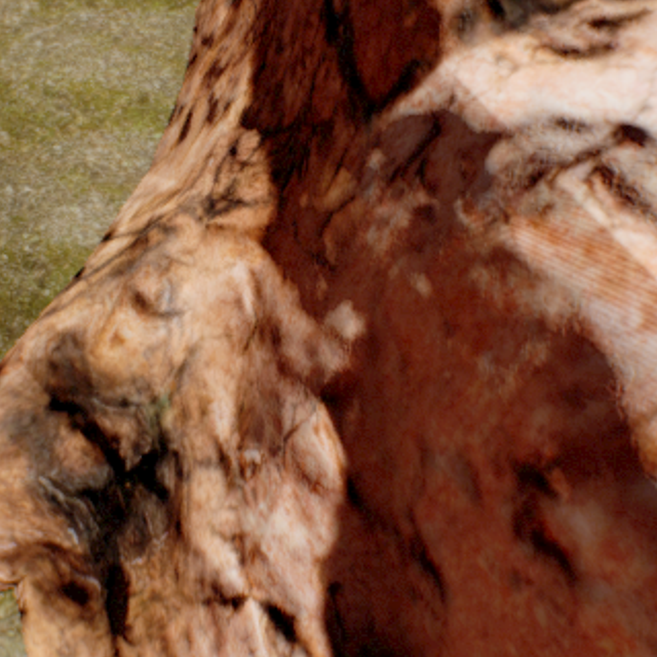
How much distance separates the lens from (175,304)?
720cm

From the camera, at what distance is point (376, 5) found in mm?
5047

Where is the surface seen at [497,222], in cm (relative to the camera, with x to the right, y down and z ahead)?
(98, -65, 394)

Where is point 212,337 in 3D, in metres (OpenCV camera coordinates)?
(-1.24, 0.06, 6.89)

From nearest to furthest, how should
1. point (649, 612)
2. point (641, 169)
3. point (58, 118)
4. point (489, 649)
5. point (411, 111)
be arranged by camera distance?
point (649, 612) < point (641, 169) < point (489, 649) < point (411, 111) < point (58, 118)

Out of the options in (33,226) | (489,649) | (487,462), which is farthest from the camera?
(33,226)

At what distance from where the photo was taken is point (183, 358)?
706 cm

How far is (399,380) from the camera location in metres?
4.88

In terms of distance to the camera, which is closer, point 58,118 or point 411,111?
point 411,111

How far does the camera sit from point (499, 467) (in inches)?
153

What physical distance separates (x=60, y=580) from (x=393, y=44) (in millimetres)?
6818

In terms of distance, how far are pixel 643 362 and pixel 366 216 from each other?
2553 mm

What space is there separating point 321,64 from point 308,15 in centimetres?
69

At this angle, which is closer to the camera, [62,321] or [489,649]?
[489,649]

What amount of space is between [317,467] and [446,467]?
137 cm

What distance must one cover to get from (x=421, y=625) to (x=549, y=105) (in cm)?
357

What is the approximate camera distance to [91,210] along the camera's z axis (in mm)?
9058

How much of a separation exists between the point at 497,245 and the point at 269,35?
4.60 m

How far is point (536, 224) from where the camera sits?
370cm

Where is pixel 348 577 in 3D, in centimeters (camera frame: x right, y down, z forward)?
(11, 188, 544)

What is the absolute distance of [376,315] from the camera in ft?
16.6

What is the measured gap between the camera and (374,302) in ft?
16.6

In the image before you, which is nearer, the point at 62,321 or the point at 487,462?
the point at 487,462
